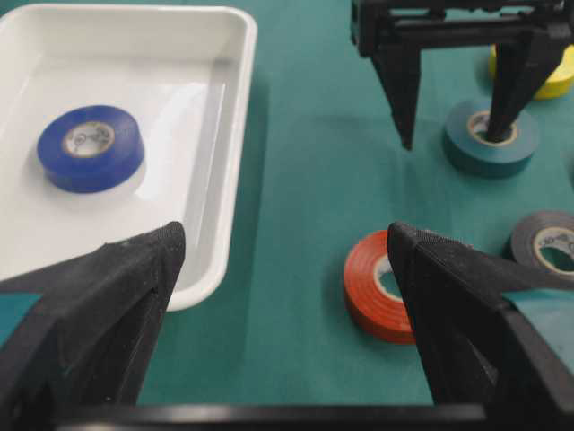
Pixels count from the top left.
In this photo, of the surface at [434, 329] and the surface at [431, 401], the more distant one is the surface at [431, 401].
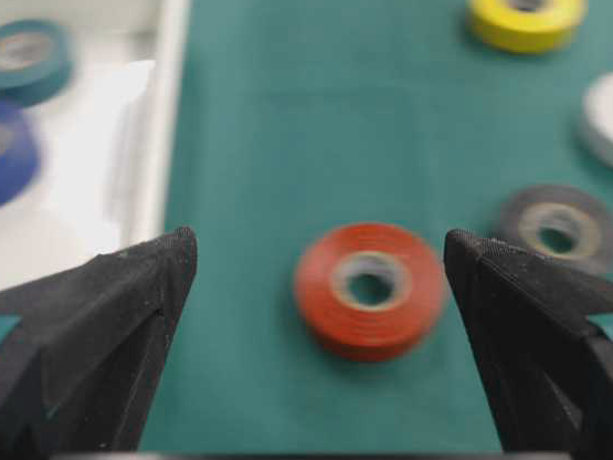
In this photo, of the surface at [114, 416] and the surface at [268, 357], the more distant one is the surface at [268, 357].
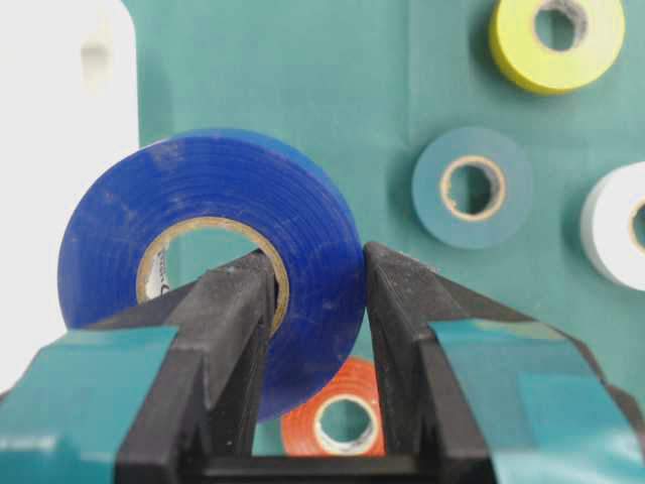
In this photo, of the surface at [267, 102] and the surface at [508, 403], the more distant one is the surface at [267, 102].
